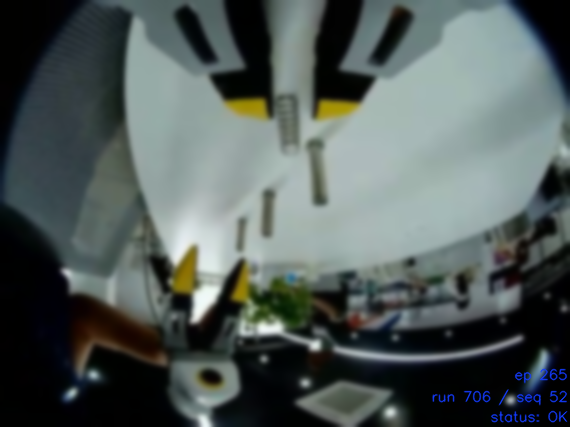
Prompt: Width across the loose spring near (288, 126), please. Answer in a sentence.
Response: To grasp the loose spring near (288, 126), the gripper must open about 1.7 centimetres.

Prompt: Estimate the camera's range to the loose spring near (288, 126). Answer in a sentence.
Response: In camera coordinates, the loose spring near (288, 126) has a depth of 14.3 centimetres.

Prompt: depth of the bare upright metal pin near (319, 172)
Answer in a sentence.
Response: The distance from the camera to the bare upright metal pin near (319, 172) is 14.3 centimetres.

